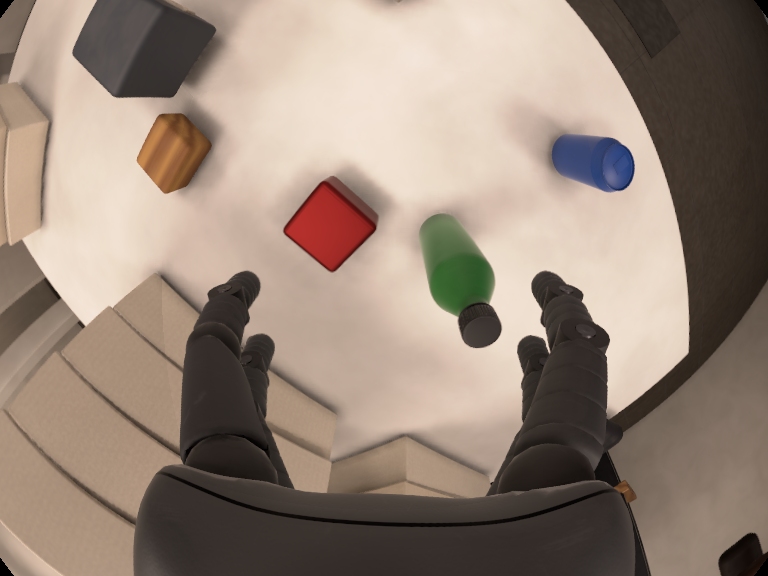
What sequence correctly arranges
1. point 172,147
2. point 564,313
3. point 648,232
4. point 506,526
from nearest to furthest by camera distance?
point 506,526
point 564,313
point 172,147
point 648,232

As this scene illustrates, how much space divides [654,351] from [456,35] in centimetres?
85.7

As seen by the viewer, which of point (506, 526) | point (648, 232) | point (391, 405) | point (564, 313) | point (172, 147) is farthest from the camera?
point (391, 405)

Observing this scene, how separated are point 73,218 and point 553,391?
880mm

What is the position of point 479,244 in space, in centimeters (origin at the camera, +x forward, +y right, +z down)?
(39.6, 14.0, -6.4)

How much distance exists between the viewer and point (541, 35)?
0.23 m

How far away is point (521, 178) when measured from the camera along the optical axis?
343 mm

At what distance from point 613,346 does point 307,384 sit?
0.70 metres

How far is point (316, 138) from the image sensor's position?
1.081 feet

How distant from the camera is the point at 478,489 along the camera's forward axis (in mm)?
689

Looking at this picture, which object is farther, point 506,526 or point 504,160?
point 504,160

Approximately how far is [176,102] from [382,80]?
32.1 centimetres

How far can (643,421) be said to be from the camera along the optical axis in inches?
85.21

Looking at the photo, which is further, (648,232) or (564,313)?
(648,232)

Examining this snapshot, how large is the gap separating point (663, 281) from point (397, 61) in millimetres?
670

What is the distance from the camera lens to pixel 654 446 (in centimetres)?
183.9

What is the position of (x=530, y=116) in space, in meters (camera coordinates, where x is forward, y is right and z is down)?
(0.298, 0.198, -0.232)

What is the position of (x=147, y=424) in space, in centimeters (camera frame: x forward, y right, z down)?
(26.6, -33.3, 19.2)

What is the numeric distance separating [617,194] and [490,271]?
33.0 cm

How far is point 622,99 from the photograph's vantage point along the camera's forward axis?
0.26m

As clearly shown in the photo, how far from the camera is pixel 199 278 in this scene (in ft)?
1.45

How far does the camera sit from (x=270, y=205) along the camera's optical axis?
376mm

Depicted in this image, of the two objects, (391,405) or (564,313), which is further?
(391,405)
